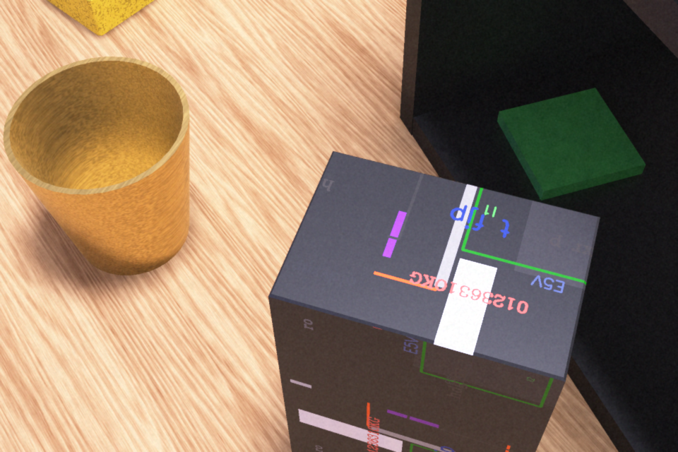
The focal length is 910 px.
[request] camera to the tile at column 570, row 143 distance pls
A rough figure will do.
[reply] about 51 cm
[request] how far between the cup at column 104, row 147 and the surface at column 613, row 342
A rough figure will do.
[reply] about 29 cm
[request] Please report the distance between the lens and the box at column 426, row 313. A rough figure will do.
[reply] about 27 cm
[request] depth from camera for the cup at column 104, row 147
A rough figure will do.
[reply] about 50 cm
